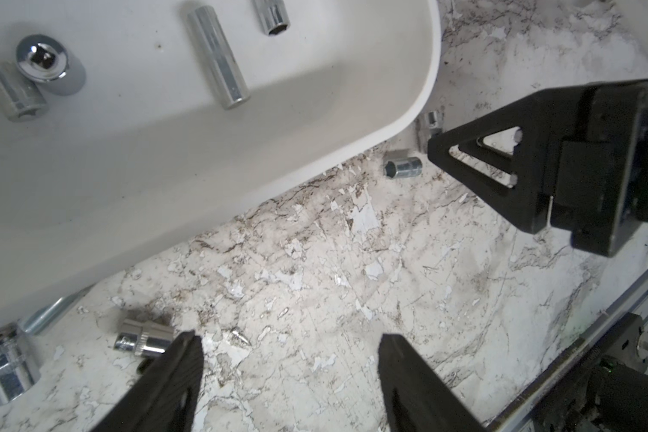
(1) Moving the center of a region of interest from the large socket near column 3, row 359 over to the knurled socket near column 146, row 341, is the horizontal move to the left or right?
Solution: Right
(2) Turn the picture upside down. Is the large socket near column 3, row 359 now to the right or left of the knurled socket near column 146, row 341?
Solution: Right
